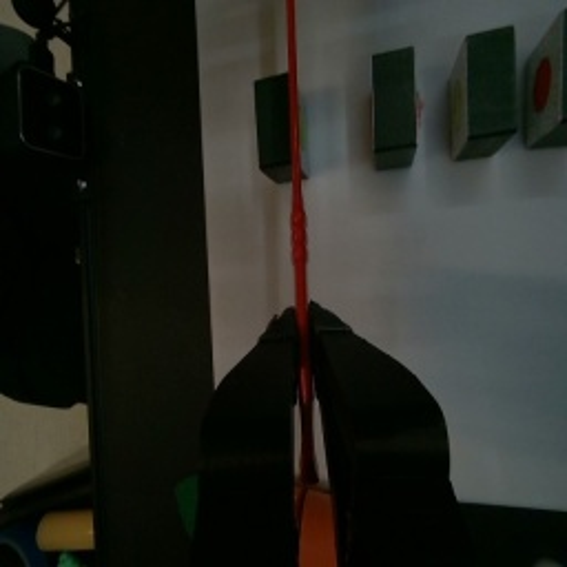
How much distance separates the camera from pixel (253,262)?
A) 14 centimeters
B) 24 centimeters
B) 24 centimeters
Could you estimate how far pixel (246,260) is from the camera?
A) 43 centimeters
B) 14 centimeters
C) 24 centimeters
C) 24 centimeters
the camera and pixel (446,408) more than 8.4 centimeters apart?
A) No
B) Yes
B) Yes
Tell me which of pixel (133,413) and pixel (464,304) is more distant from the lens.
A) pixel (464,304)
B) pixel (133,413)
B) pixel (133,413)
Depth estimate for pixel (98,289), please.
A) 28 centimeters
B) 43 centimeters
A) 28 centimeters
